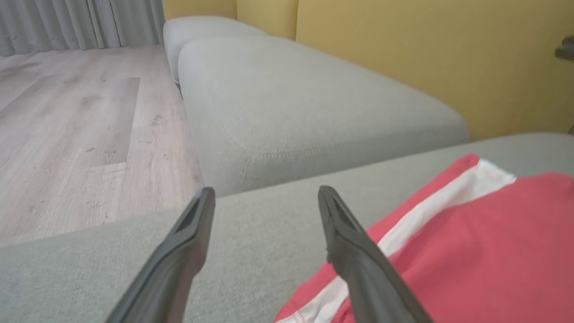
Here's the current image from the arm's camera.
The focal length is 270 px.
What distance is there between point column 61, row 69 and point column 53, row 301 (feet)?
~8.5 feet

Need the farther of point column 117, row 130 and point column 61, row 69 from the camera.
point column 61, row 69

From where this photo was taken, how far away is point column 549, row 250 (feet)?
~0.7 feet

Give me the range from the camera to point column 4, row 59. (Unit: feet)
~7.4 feet

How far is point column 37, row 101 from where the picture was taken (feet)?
~4.6 feet

